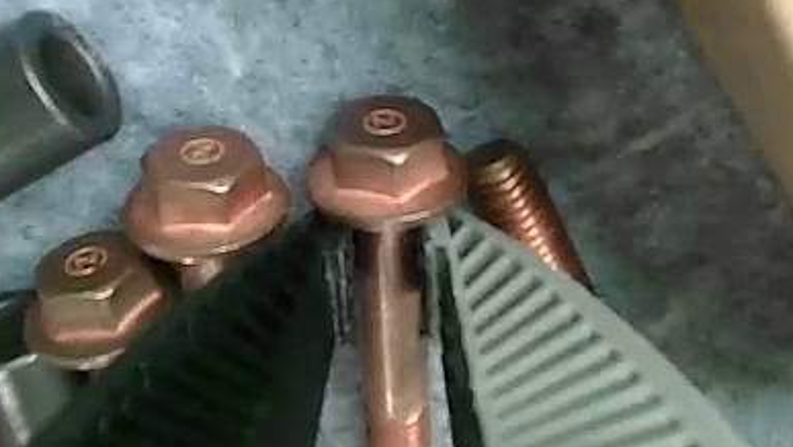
Prompt: Would the copper bolt @ [205, 199] sit on the left once the photo is rotated through 180 degrees?
Response: no

Prompt: After a quarter turn to the left, which edge would the copper bolt @ [205, 199] be closer to, the top or bottom?
Response: bottom

